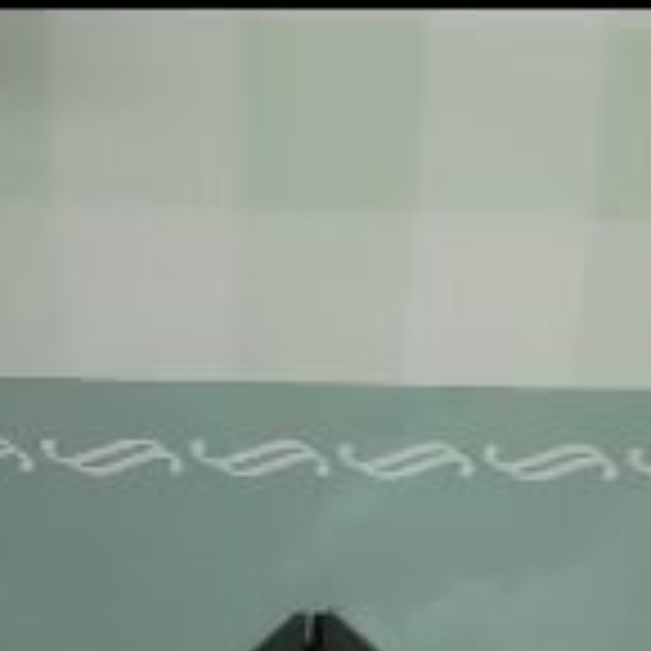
Tell me the distance from the camera to the spot at column 298, row 181.
=> 0.254 m
What is the depth value of the spot at column 136, row 383?
=> 0.260 m
Depth reading at the spot at column 563, row 127?
=> 0.255 m
Could you estimate how far the spot at column 594, row 617 is from the camera?
=> 0.279 m
Is the spot at column 6, row 406 more distant from the camera than 0.57 m? Answer yes or no.
=> no
Any idea how far the spot at column 136, row 383 is from the spot at column 298, row 181?
=> 0.065 m
How much is the distance from the spot at column 594, row 617 to the spot at column 397, row 361?
=> 0.092 m
what depth is the spot at column 271, row 518 at
=> 0.269 m
